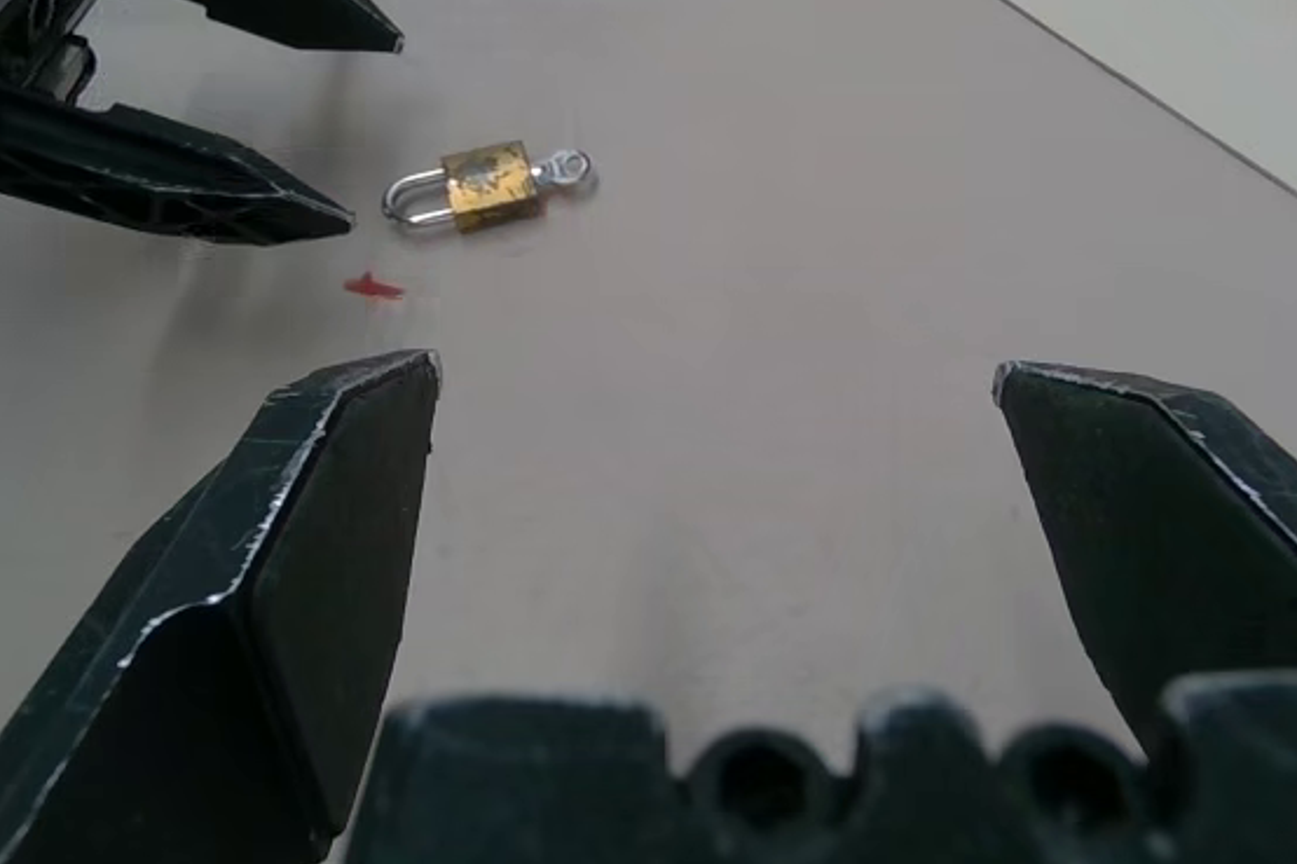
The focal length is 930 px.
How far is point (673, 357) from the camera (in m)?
0.233
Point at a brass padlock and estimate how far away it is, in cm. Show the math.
Pixel: (495, 183)
Edge pixels: (385, 210), (590, 162)
Span in pixels = √((590 − 385)² + (210 − 162)²) = 211 px
True span ≈ 6.1 cm
Distance from the camera = focal length × true span / span in pixels = 930 × 6.1 / 211 = 26.9 cm
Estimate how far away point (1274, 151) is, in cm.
27.0
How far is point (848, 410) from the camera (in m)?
0.220
